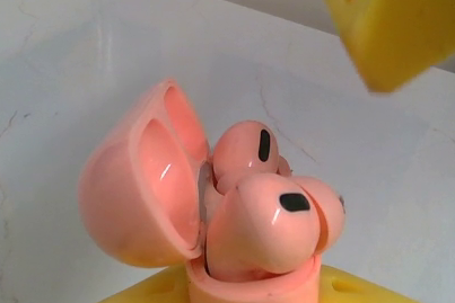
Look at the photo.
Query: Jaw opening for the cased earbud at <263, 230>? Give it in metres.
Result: 0.017
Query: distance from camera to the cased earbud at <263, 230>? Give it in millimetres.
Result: 58
